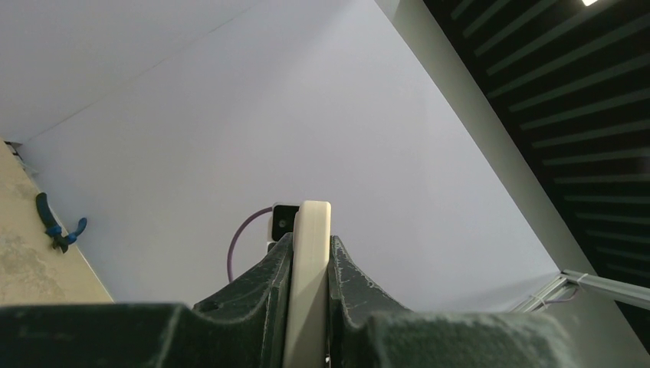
Of pixel (61, 278) and pixel (306, 312), the one farther from the camera is pixel (61, 278).
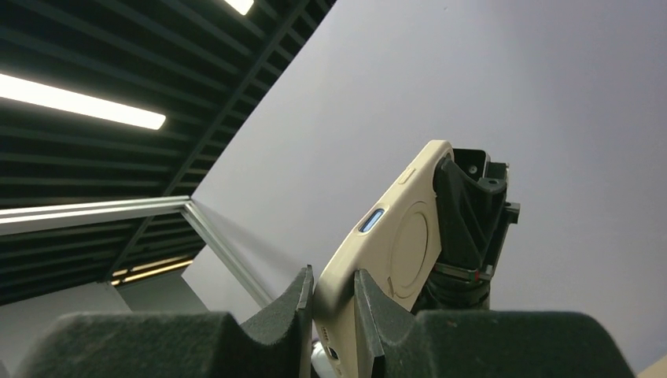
Of pixel (267, 254) and pixel (95, 189), the one farther from the camera is pixel (95, 189).
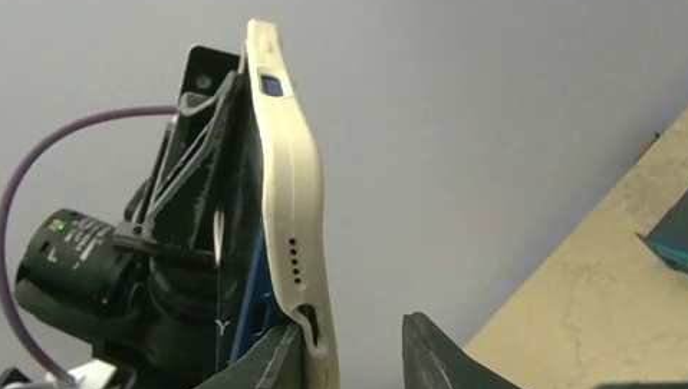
Of pixel (62, 35) and pixel (244, 177), the one farther from the camera is pixel (62, 35).
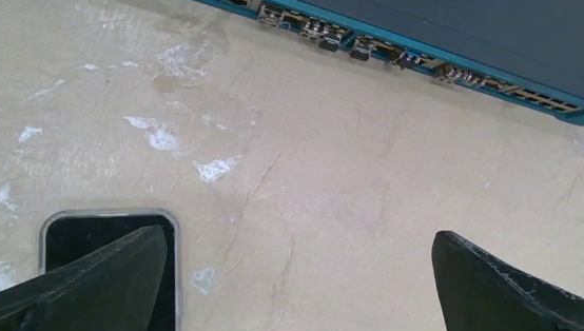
Of pixel (197, 251) and pixel (495, 174), the one farther from the camera is pixel (495, 174).
